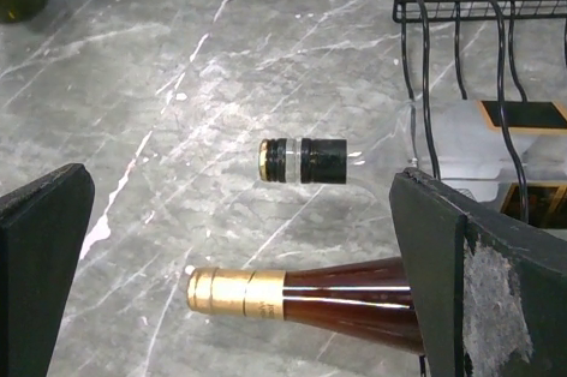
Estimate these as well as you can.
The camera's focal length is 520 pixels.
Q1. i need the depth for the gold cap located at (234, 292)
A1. around 318 mm

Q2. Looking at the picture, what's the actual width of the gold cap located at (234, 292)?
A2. around 26 mm

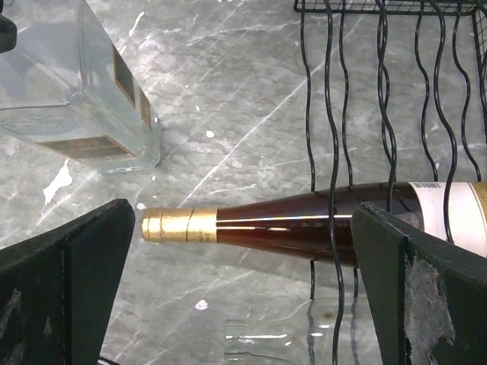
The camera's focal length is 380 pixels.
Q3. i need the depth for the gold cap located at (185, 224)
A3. around 308 mm

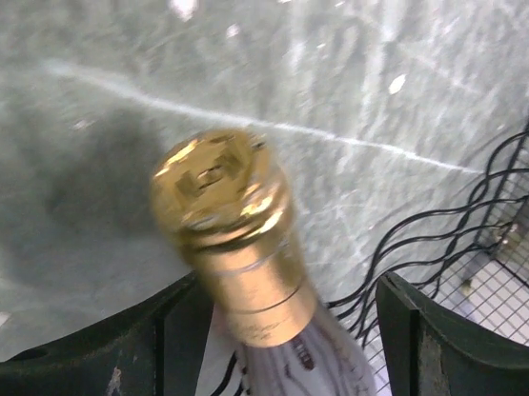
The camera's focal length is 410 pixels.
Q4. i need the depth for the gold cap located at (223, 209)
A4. around 83 mm

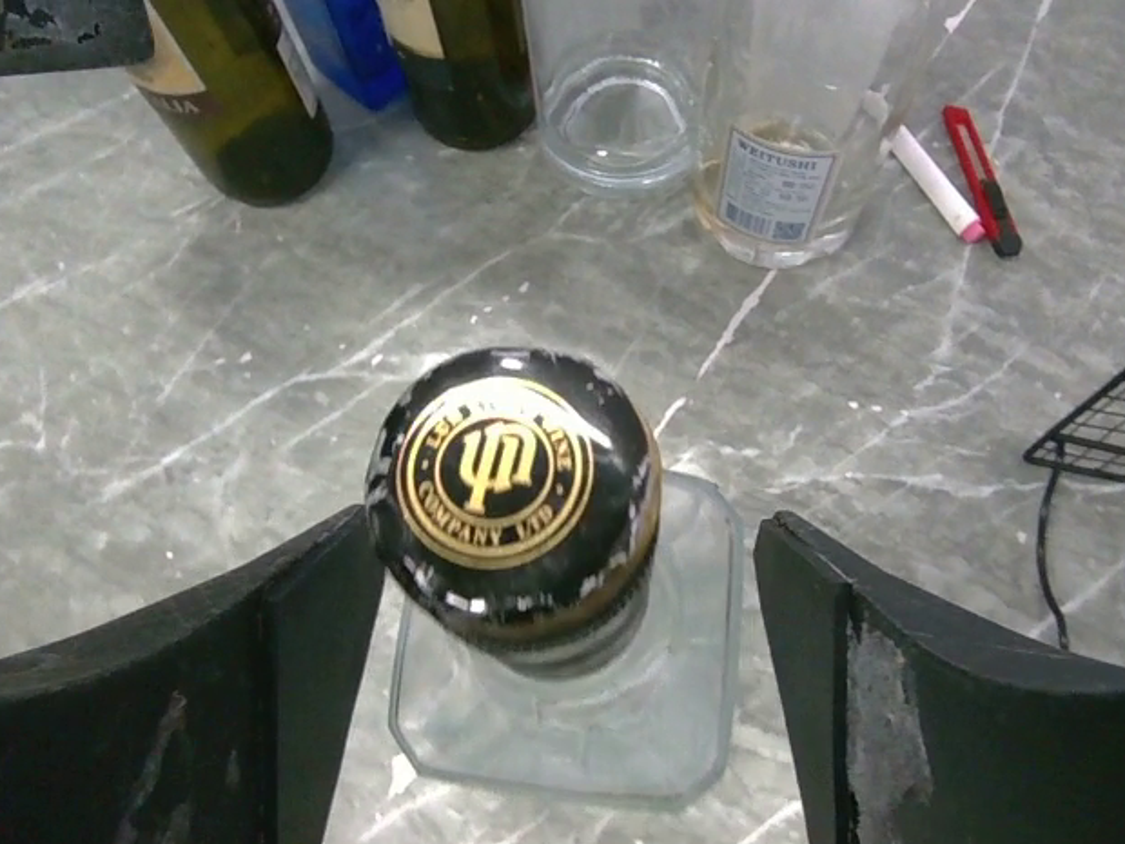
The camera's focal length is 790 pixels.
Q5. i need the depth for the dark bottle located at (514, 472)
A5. around 72 mm

